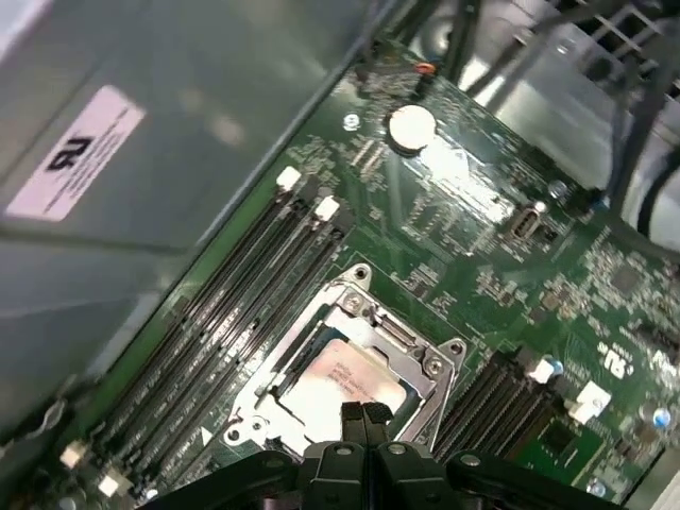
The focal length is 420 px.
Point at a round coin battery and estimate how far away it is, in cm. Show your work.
Pixel: (411, 126)
Opposite edges: (412, 104), (412, 155)
Apparent size = 155 - 104 = 51 px
Physical size ≈ 2.2 cm
Depth = focal length * physical size / apparent size = 420 * 2.2 / 51 = 18.1 cm
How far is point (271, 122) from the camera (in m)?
0.16
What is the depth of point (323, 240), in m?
0.19
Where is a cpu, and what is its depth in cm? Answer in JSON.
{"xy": [330, 384], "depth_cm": 18.5}
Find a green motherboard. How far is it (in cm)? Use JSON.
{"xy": [478, 213], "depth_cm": 19.5}
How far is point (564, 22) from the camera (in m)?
0.20
